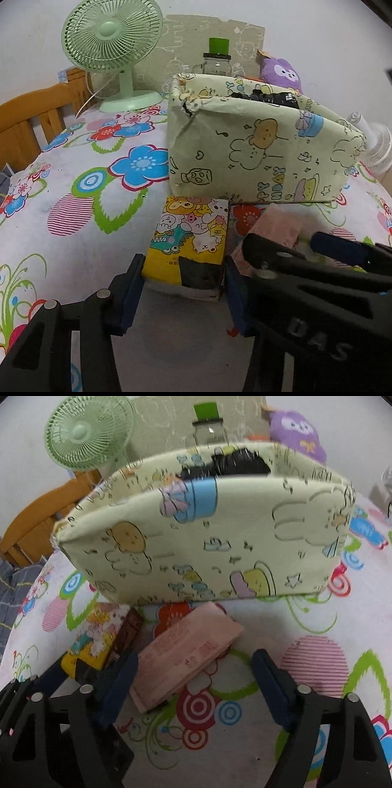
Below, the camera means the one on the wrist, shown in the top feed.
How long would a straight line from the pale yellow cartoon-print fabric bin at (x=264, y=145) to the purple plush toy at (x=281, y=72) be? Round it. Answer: 50 cm.
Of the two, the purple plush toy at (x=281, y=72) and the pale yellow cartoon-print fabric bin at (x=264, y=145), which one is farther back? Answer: The purple plush toy.
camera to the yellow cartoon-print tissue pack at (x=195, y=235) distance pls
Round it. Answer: 12 cm.
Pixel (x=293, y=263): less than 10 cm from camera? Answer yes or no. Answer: Yes.
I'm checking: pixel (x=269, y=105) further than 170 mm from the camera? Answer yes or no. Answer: No.
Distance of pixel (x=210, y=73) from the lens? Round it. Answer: 40 cm.
